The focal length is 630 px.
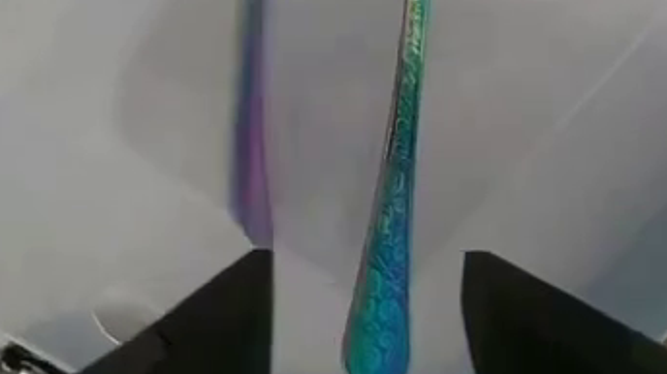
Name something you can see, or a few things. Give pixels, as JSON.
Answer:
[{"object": "rainbow spoon", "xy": [402, 109]}]

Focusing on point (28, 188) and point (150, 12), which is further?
point (28, 188)

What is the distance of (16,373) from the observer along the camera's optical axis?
0.224 metres

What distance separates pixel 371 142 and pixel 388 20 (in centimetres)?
3.8

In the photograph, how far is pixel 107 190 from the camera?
20.3 cm

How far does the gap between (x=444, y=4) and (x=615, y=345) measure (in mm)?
131

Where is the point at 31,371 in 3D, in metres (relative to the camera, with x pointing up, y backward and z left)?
(-0.067, -0.224, 0.109)

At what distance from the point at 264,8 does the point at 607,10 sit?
0.100 meters

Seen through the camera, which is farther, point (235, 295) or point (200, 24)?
point (200, 24)

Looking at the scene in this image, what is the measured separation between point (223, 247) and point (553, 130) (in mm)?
114

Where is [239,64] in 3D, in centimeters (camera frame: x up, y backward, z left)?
(3.7, -18.8, 2.9)

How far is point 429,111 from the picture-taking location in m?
0.195

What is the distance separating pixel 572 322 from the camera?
0.078 meters

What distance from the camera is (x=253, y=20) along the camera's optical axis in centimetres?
18.3

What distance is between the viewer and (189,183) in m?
0.203

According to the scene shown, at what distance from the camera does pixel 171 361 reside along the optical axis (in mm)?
66

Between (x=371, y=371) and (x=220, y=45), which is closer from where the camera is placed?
(x=371, y=371)

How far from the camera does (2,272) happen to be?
0.214 meters
